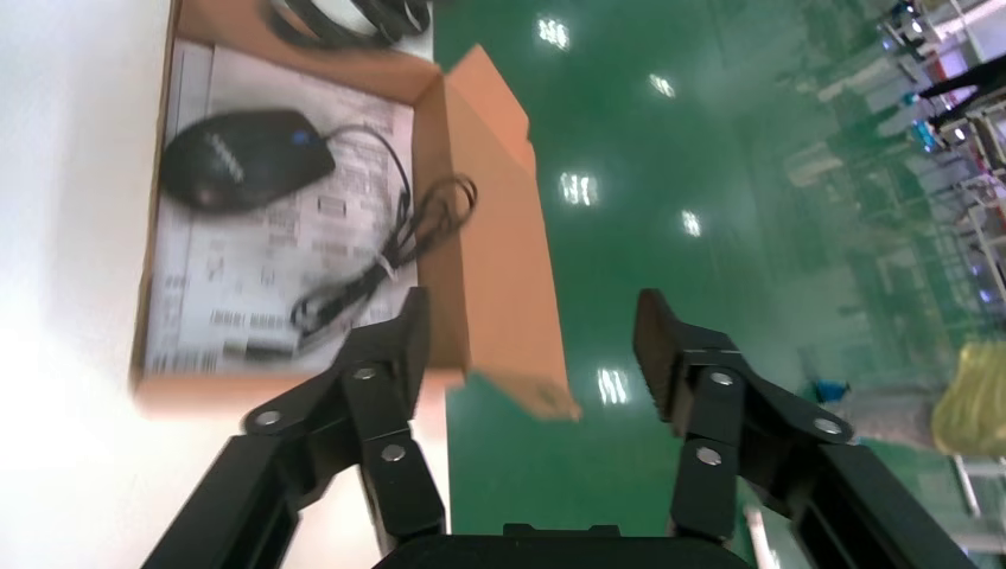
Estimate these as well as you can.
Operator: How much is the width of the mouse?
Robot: 5.6 centimetres
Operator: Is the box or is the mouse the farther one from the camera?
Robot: the box
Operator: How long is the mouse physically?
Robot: 9.5 centimetres
